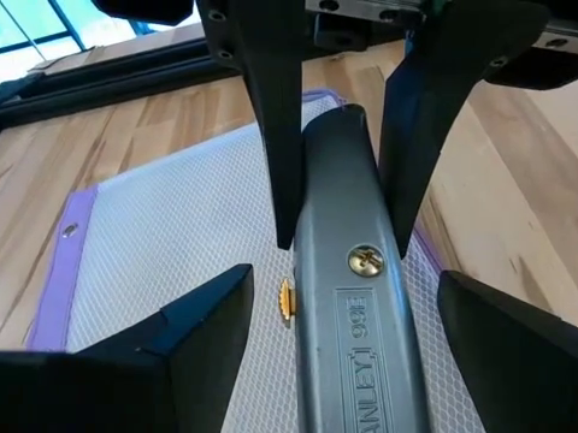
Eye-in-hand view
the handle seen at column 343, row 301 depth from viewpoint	10 cm
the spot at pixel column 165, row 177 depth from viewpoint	33 cm
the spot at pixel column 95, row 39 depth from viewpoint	294 cm
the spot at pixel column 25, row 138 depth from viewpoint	45 cm
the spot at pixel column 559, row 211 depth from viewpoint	22 cm
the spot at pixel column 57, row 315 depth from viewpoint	26 cm
